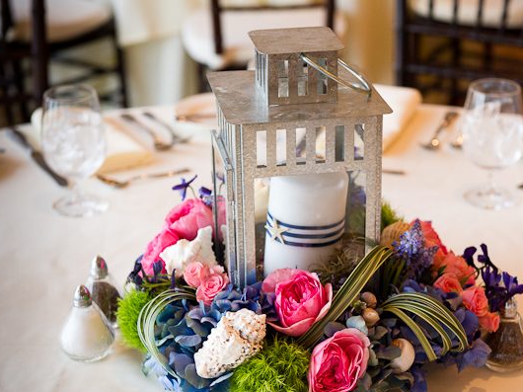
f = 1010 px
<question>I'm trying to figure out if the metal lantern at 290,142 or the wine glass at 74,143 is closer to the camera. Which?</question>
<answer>Should be the metal lantern.</answer>
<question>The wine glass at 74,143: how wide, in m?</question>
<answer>Around 0.079 m, I'd say.</answer>
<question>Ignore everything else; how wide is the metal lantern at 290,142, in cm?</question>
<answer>Just about 16.5 cm.</answer>
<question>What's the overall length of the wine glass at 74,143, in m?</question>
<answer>I'd say 0.170 m.</answer>
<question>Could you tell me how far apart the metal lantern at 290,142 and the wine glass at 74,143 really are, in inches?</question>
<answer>Estimated: 16.7 in.</answer>
